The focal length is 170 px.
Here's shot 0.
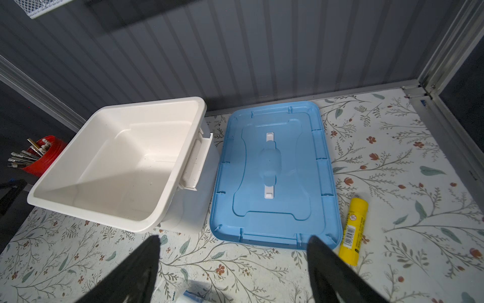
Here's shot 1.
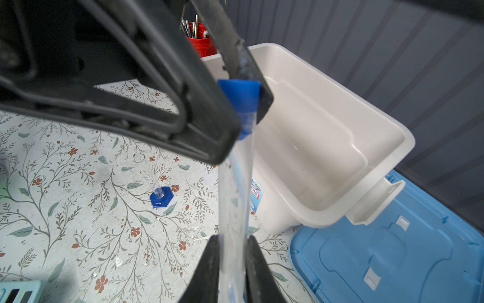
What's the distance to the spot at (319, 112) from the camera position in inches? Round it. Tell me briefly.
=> Roughly 14 inches from the viewpoint.
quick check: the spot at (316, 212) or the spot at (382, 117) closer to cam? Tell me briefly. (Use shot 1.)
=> The spot at (316, 212), I think.
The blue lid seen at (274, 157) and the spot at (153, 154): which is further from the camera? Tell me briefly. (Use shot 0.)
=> The spot at (153, 154) sits farther back.
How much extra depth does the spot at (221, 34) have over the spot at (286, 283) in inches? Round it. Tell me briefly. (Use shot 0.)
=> Looks like 5 inches.
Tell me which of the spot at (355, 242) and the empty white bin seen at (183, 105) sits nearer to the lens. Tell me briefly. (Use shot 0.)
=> The spot at (355, 242).
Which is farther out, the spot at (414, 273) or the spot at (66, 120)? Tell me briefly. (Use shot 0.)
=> The spot at (66, 120) is the more distant one.
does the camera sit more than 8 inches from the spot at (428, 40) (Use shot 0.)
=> Yes.
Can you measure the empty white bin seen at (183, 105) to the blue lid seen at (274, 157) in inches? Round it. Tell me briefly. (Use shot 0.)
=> They're about 9 inches apart.
